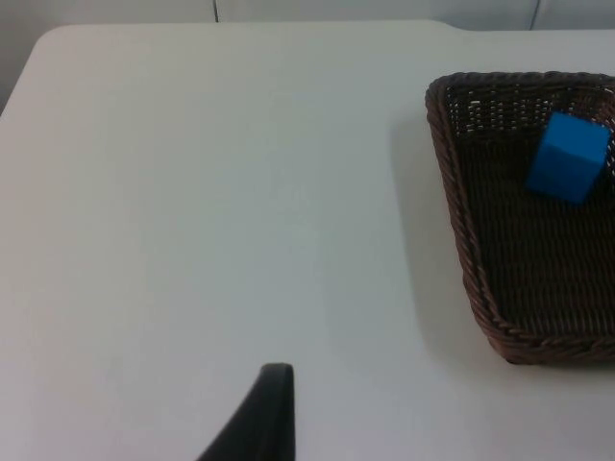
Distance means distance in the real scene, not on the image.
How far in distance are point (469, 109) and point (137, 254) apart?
1.089 feet

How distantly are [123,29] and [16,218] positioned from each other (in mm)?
315

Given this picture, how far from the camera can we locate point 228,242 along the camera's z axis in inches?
20.10

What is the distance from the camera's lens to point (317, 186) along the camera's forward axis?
55.5 centimetres

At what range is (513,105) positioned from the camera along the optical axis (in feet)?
1.842

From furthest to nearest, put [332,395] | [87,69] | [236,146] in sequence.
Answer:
[87,69] > [236,146] > [332,395]

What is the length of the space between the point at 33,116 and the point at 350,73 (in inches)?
13.53

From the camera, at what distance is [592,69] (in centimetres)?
67.7

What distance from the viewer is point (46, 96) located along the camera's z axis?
25.30 inches

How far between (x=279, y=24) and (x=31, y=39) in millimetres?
313

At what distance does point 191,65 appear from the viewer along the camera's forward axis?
68.0 cm

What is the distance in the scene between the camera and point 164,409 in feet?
1.357

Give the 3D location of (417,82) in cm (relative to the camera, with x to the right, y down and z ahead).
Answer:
(11.9, -17.8, 66.2)

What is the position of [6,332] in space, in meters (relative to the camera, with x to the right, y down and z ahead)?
(-0.232, 0.070, 0.453)

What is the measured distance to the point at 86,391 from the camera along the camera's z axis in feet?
1.386

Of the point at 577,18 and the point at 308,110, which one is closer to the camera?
the point at 308,110

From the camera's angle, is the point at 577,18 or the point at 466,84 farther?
the point at 577,18
